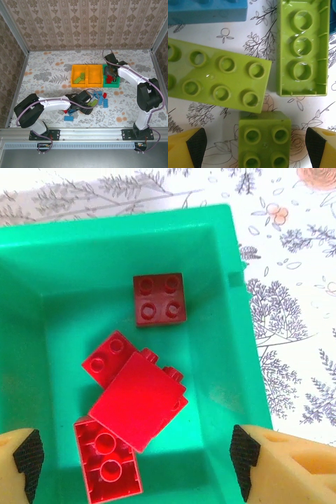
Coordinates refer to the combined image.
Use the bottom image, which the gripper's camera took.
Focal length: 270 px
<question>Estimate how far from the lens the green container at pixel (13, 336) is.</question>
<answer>Around 13.9 cm.</answer>
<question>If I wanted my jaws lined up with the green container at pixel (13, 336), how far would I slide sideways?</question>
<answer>About 6.2 cm to the left, I think.</answer>
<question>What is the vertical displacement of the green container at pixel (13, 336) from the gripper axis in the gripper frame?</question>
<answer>It's 1.2 cm up.</answer>
